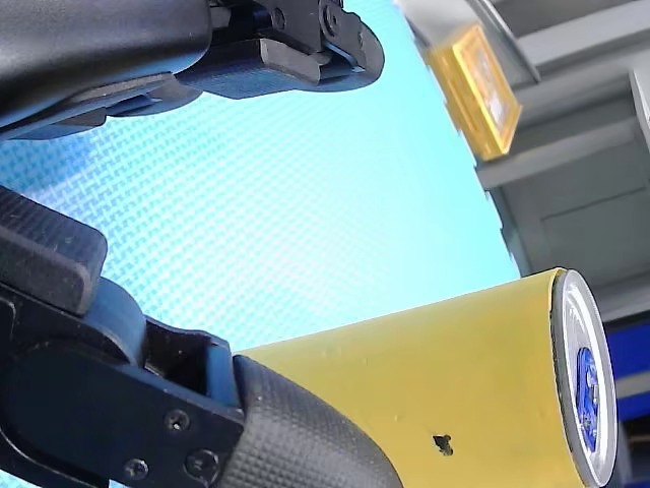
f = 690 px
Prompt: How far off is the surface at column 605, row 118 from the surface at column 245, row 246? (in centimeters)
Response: About 221.7 cm

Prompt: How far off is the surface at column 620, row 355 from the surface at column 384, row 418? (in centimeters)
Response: About 275.2 cm

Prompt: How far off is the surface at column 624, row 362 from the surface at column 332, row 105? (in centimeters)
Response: About 260.0 cm

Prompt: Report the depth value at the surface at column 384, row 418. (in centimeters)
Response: About 14.3 cm

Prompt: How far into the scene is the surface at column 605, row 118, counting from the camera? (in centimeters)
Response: About 207.9 cm

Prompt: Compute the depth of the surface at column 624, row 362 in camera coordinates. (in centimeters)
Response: About 249.7 cm

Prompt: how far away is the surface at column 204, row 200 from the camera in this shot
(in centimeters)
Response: About 26.3 cm

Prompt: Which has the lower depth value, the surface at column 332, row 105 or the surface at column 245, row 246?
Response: The surface at column 245, row 246

